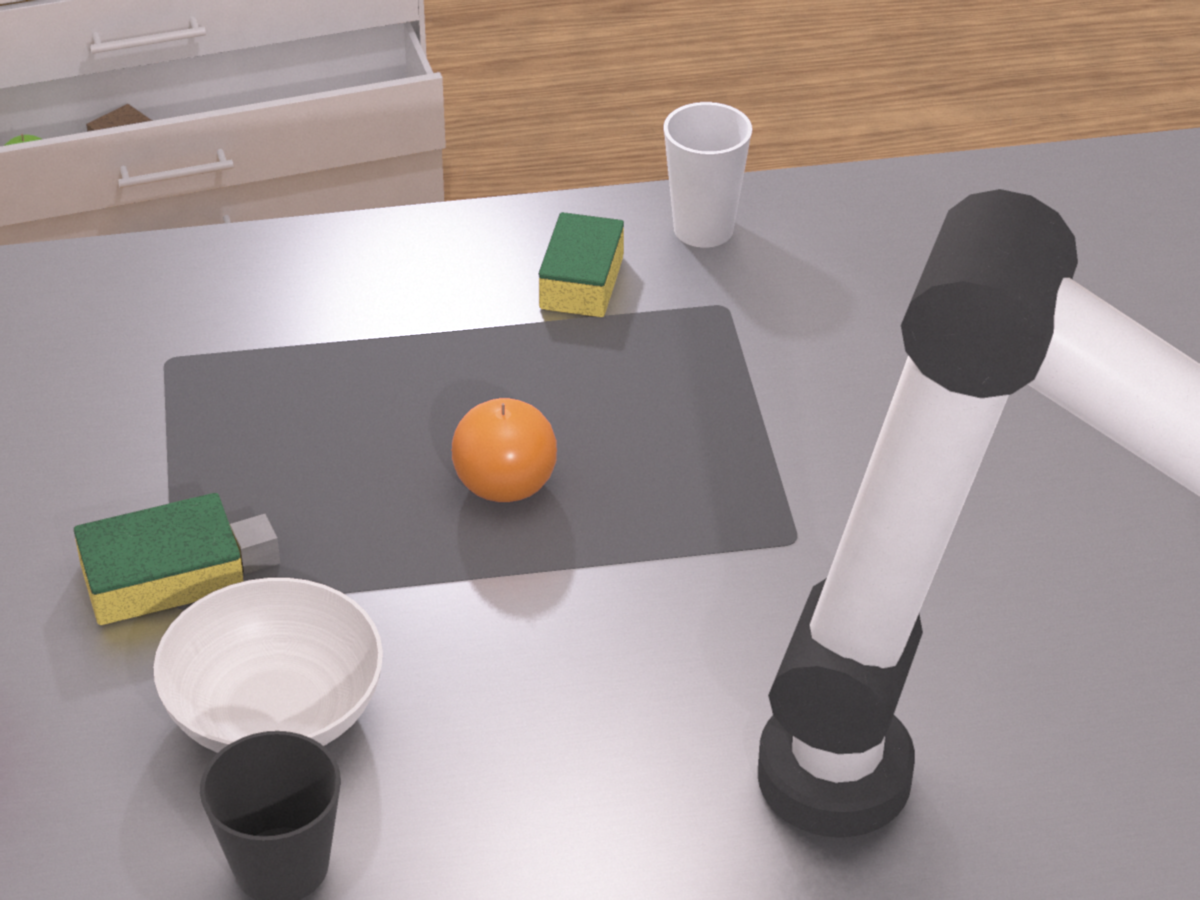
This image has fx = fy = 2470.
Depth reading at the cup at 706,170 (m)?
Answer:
Around 2.07 metres.
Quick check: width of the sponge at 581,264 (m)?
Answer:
Around 0.06 metres.
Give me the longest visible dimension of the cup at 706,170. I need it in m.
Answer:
Around 0.12 metres.
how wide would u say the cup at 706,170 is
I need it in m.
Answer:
Around 0.06 metres.
